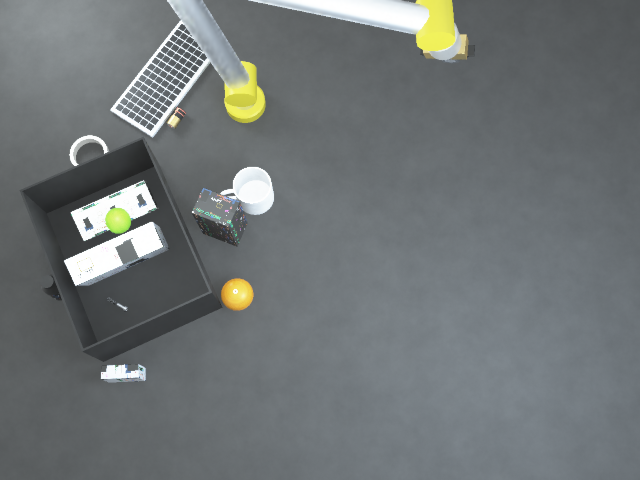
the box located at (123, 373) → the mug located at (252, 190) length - 0.53 meters
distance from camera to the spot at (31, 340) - 1.97 meters
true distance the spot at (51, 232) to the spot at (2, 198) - 0.17 meters
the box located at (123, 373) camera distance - 1.88 meters
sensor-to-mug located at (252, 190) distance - 2.06 meters
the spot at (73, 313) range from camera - 1.85 meters
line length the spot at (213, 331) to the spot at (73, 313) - 0.32 meters
